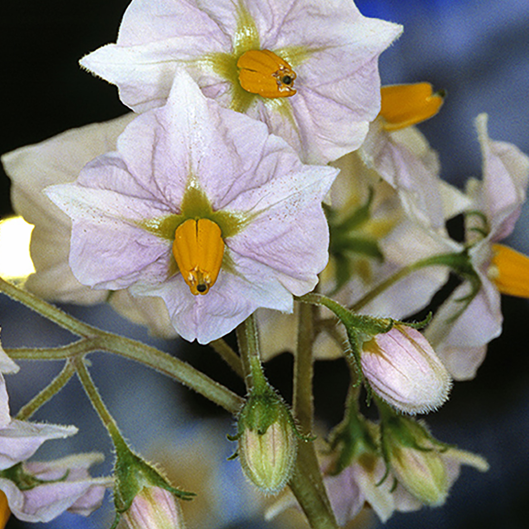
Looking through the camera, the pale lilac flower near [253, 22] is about 13.3 centimeters away.
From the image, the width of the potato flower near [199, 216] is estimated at 2.9 centimeters.
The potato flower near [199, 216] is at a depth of 12.9 centimeters.
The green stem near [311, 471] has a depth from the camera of 14.4 centimeters.
